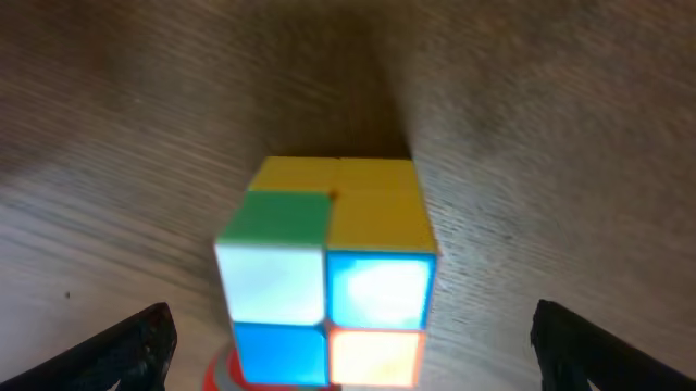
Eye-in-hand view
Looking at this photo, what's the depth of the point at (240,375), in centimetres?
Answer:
Somewhere near 12.5 centimetres.
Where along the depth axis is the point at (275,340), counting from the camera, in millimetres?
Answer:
I'd say 91 millimetres.
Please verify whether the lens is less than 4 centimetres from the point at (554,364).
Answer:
Nope
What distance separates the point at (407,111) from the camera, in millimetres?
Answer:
Close to 111 millimetres.
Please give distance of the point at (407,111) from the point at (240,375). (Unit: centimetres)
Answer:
About 10.8 centimetres.
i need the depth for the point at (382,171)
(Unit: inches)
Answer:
Approximately 4.3 inches.
